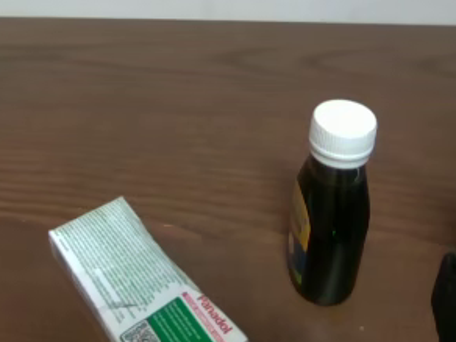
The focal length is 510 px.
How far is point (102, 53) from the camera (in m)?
0.548
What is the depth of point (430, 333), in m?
0.260
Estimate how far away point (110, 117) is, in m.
0.440
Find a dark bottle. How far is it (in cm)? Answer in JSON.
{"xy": [333, 202], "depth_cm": 24.2}
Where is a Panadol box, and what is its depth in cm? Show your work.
Pixel: (147, 311)
Edges: (107, 335), (180, 270)
Size in pixels = sqrt((180 - 107)^2 + (335 - 270)^2) = 98 px
True size: about 4.5 cm
Depth = focal length * true size / size in pixels = 510 * 4.5 / 98 = 23.4 cm
